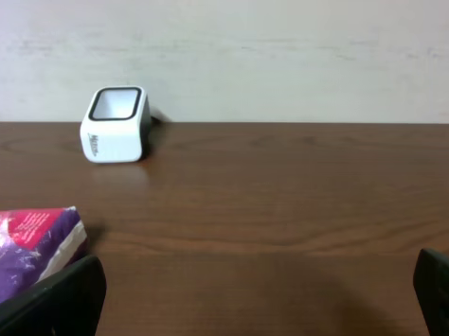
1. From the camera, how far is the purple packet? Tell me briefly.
It's 24.9 cm away.
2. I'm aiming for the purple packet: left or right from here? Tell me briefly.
Left, as far as I can tell.
